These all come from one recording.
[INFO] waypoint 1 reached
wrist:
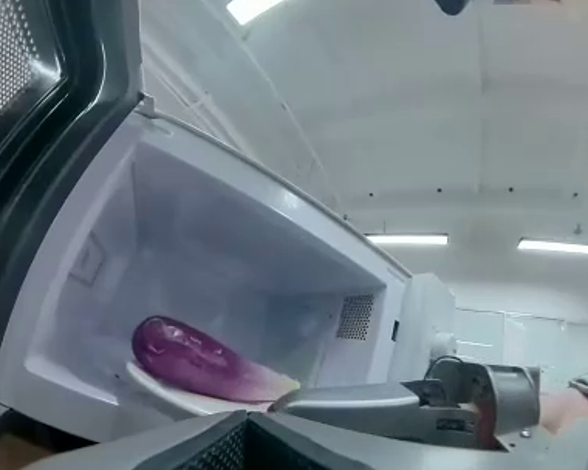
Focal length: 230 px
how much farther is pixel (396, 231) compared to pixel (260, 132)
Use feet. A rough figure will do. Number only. 4
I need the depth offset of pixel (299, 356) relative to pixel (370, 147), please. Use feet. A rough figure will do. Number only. -10
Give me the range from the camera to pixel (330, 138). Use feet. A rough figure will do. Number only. 11
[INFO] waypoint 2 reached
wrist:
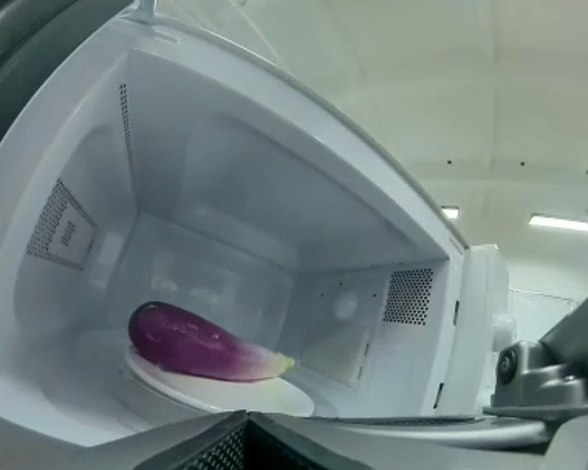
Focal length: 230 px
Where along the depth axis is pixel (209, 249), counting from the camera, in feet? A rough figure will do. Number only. 1
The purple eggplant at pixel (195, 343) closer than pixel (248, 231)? Yes
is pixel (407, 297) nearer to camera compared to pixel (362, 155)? No
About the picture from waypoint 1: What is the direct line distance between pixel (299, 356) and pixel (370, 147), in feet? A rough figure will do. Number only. 11
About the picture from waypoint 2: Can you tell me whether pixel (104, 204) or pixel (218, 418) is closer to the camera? pixel (218, 418)
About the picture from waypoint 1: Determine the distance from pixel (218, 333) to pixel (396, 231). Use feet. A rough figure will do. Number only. 14
